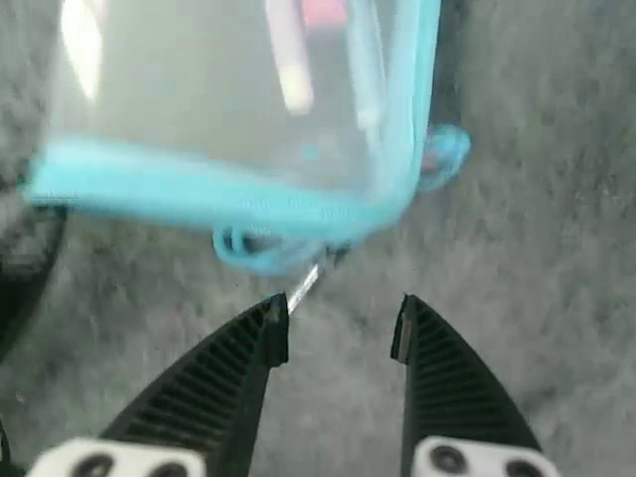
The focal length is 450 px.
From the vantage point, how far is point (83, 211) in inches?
8.97

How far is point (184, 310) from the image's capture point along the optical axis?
24.2 centimetres

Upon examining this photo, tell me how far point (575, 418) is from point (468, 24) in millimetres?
224

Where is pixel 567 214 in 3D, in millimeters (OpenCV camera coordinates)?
(123, -13, 229)

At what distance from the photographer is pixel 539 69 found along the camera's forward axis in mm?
215

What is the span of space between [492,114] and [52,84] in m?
0.211

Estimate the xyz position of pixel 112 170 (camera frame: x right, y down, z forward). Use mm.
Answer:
(-72, -23, 151)

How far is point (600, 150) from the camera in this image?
0.729ft

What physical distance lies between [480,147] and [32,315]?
0.827ft

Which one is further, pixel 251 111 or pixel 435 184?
pixel 435 184

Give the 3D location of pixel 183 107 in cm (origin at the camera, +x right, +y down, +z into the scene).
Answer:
(-6.0, -5.5, 18.9)

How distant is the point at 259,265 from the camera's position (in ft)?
0.771

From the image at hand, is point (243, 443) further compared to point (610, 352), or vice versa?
point (610, 352)

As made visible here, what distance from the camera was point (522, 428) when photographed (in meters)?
0.084

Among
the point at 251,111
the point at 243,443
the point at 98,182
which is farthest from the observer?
the point at 251,111

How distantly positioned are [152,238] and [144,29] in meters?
0.098

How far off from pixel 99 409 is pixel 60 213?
11.6 centimetres

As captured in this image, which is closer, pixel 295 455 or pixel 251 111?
pixel 251 111

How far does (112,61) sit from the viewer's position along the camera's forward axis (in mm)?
184

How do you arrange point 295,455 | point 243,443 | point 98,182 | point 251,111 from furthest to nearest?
point 295,455, point 251,111, point 98,182, point 243,443

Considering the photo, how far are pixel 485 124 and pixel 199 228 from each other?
152 millimetres

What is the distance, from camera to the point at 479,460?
7.3cm

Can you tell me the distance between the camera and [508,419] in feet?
0.283
